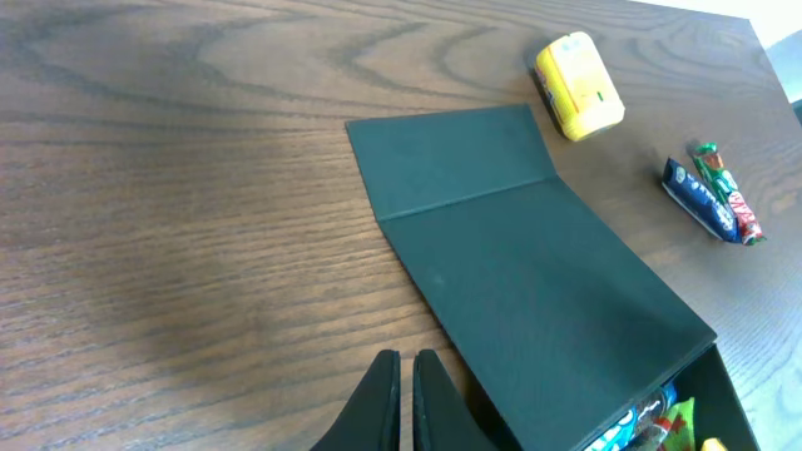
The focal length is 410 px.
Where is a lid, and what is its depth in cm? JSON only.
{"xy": [572, 330], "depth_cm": 26.7}
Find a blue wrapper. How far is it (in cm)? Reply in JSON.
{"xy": [689, 192], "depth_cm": 46.6}
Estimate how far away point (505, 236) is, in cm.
31.5
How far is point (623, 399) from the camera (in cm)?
24.1
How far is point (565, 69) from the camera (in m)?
0.381
